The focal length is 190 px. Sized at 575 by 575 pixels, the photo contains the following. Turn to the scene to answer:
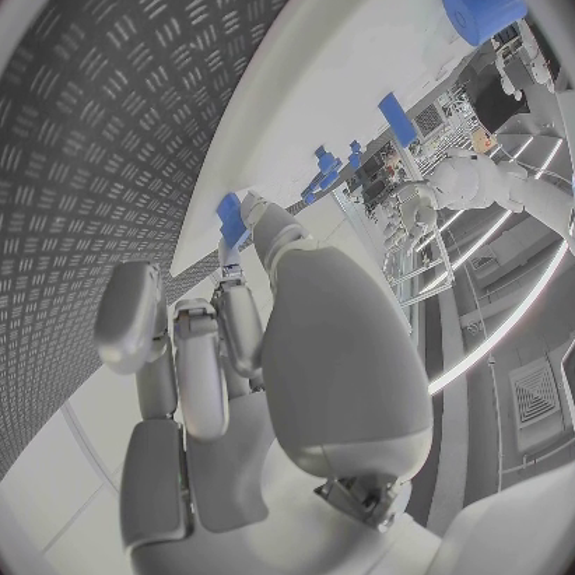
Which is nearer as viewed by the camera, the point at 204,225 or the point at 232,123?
the point at 232,123

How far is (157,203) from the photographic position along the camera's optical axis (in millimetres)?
81

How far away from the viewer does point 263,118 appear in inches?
2.53

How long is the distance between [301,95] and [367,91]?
62 mm

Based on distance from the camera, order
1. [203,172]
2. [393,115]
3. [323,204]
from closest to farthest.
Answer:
1. [203,172]
2. [393,115]
3. [323,204]

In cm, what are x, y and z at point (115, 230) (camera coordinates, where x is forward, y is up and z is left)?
(6.8, 2.2, 8.4)

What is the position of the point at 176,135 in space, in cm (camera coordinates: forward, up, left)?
(5.8, 4.8, 4.4)

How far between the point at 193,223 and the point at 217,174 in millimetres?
38

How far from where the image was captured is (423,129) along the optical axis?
207.9 cm

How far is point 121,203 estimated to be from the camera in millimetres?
60

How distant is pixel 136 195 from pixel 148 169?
0.012 meters

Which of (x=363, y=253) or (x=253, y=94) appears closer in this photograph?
(x=253, y=94)

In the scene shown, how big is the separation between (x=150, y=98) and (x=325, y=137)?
11.7cm

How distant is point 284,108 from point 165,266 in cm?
14.7

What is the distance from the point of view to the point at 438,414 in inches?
76.29

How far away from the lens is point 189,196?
9.9 centimetres

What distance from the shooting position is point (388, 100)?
11.0 centimetres

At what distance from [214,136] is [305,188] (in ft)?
0.763

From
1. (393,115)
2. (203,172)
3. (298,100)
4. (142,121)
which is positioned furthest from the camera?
(393,115)

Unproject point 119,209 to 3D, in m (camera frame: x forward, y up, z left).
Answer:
(0.061, 0.027, 0.075)

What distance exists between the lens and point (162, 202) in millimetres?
84

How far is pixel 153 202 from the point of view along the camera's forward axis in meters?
0.077

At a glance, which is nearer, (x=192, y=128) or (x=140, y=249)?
(x=192, y=128)
